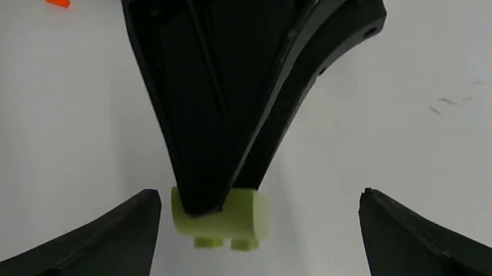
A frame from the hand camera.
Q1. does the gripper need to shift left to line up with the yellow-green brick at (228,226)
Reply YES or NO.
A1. YES

